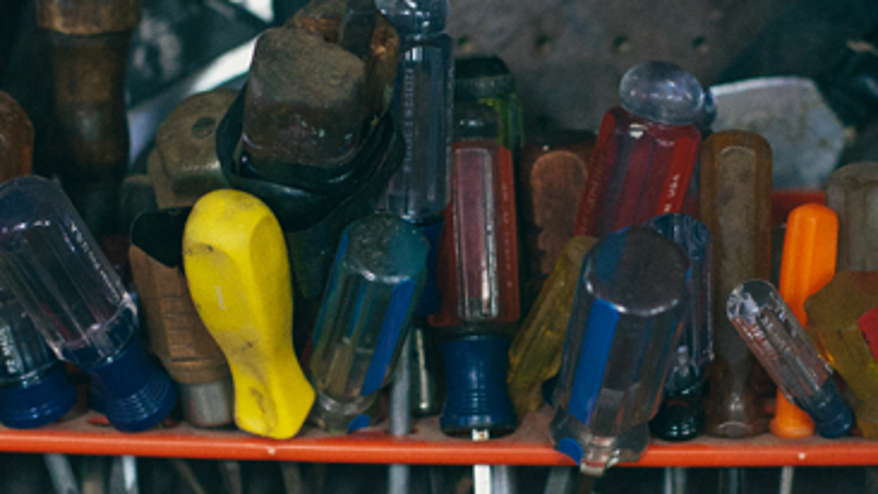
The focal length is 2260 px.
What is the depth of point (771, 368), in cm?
77.9
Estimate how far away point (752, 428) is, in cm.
80.3
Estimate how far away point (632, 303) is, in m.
0.718
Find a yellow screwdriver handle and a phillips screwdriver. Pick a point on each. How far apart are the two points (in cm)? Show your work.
Yellow screwdriver handle: at (248, 308), depth ≈ 74.2 cm
Phillips screwdriver: at (480, 351), depth ≈ 79.1 cm
Gap in the image plane ≈ 7.7 cm
Depth gap = 79.1 - 74.2 = 4.9 cm
Straight-line distance = √(gap in the image plane² + depth gap²) = √(7.7² + 4.9²) = 9.1 cm
